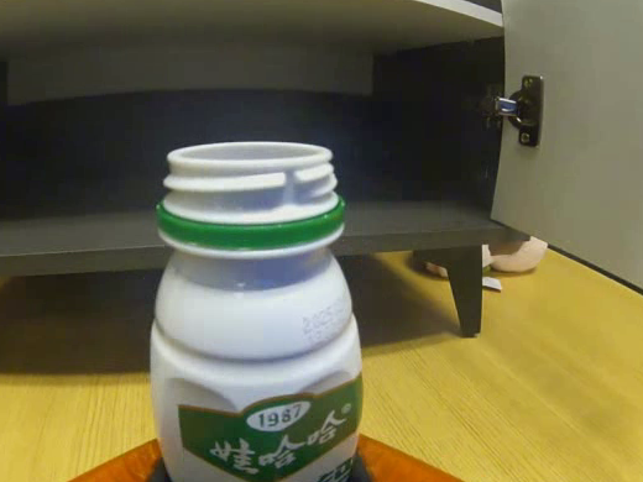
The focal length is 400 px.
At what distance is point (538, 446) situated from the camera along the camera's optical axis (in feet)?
0.692

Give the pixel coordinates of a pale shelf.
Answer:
(195, 3)

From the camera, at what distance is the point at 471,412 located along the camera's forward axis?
24.7 cm

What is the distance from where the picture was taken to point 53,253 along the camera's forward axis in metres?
0.205

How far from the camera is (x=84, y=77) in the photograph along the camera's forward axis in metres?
0.357

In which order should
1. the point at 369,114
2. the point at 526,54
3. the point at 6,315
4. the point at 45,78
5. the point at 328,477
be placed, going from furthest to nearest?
1. the point at 369,114
2. the point at 45,78
3. the point at 6,315
4. the point at 526,54
5. the point at 328,477

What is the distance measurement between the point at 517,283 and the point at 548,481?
12.04 inches

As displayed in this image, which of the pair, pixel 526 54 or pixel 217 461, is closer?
pixel 217 461

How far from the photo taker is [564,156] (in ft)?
0.741

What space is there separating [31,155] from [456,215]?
46.1 centimetres

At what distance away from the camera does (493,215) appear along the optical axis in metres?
0.294

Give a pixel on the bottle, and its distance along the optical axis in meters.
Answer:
(256,361), 0.070 meters

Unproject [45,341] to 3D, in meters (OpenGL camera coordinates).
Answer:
(-0.229, -0.096, -0.263)

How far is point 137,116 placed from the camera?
0.399 m

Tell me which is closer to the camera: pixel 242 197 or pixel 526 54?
pixel 242 197

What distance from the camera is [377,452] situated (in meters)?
0.119

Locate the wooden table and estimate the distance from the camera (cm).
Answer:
[560,398], 25.8 cm

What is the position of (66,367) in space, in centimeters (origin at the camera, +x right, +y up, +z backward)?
(-19.2, -11.1, -24.2)

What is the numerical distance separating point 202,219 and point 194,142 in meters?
0.406

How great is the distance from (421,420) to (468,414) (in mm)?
38
